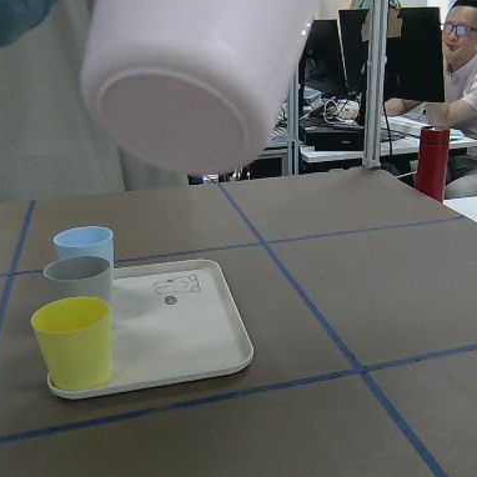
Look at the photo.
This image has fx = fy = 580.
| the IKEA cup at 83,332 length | 9.7 cm |
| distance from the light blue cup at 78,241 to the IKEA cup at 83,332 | 27.5 cm |
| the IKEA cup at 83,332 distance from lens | 56.1 cm |
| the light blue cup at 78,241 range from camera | 80.0 cm |
